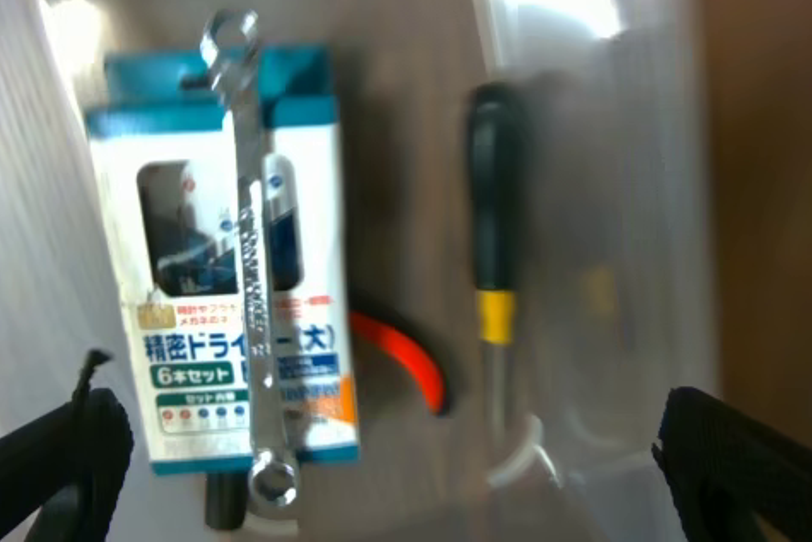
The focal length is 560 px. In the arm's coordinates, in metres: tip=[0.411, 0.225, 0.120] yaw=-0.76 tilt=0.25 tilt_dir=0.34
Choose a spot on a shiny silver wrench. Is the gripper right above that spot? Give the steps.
Shiny silver wrench: pixel (276, 471)
Spot straight below the gripper: (353, 247)
Error right in the image ≈ -0.030 m
Error up in the image ≈ -0.071 m
Image right, in the arm's axes = (cos(yaw), sin(yaw)) = (cos(-0.76), sin(-0.76)) = (0.725, -0.689)
Image up, in the arm's axes = (-sin(yaw), cos(yaw)) = (0.689, 0.725)
Move = error right × image right + error up × image up = -0.030 × (0.725, -0.689) + (-0.071) × (0.689, 0.725) = (-0.071, -0.031) m
New position = tip + move = (0.411, 0.225) + (-0.071, -0.031) = (0.340, 0.194) m
Distance to move = √((-0.071)² + (-0.031)²) = 0.077 m
Lined up (within 0.02 m)? 0.077 ≥ 0.02, so no
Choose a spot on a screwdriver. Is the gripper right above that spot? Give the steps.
Screwdriver: pixel (494, 115)
Spot straight below the gripper: (353, 247)
Error right in the image ≈ 0.052 m
Error up in the image ≈ 0.054 m
Image right, in the arm's axes = (cos(yaw), sin(yaw)) = (cos(-0.76), sin(-0.76)) = (0.725, -0.689)
Image up, in the arm's axes = (-sin(yaw), cos(yaw)) = (0.689, 0.725)
Move = error right × image right + error up × image up = 0.052 × (0.725, -0.689) + 0.054 × (0.689, 0.725) = (0.075, 0.003) m
New position = tip + move = (0.411, 0.225) + (0.075, 0.003) = (0.486, 0.228) m
Distance to move = √(0.075² + 0.003²) = 0.075 m
Lined up (within 0.02 m)? 0.075 ≥ 0.02, so no
